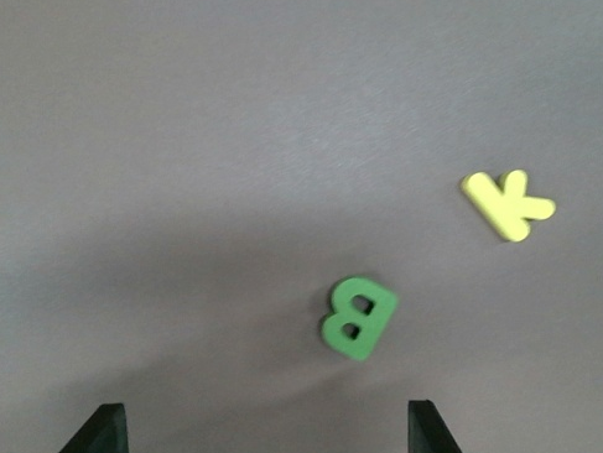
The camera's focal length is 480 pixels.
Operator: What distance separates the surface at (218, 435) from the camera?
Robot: 19.9 cm
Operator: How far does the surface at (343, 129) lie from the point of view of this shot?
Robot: 19.3 cm
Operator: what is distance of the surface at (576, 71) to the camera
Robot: 19.5 cm
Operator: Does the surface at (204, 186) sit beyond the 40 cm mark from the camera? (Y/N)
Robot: N
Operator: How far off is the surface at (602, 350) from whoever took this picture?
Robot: 20.2 cm
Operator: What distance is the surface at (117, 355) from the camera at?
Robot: 19.5 cm
